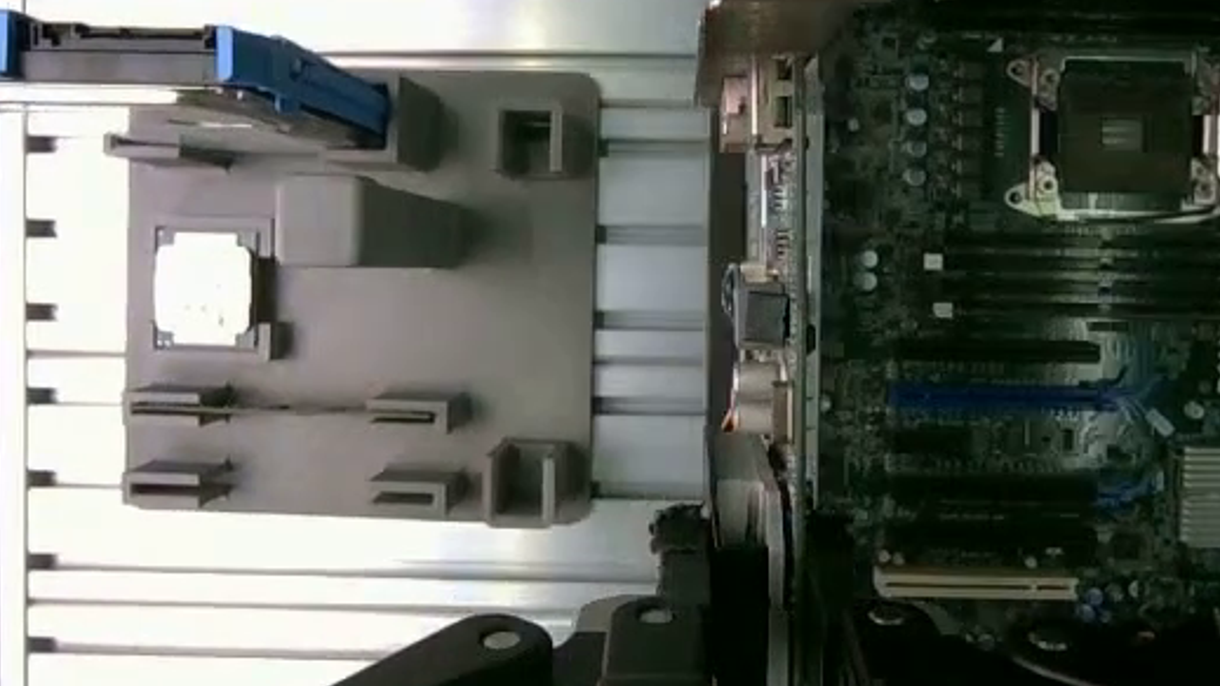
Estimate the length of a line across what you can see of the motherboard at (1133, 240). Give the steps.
Actual size ≈ 26.0 cm
Edges: (1130, 620), (1136, 30)
Apparent size = √((1136 − 1130)² + (620 − 30)²) = 590 px
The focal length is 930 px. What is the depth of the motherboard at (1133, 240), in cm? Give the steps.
Depth = focal length × actual size / apparent size = 930 × 26.0 / 590 = 41.0 cm
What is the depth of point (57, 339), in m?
0.44
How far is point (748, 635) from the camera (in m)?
0.14
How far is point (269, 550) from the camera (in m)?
0.43
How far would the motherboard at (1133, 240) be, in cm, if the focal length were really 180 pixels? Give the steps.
Depth = focal length × actual size / apparent size = 180 × 26.0 / 590 = 7.9 cm
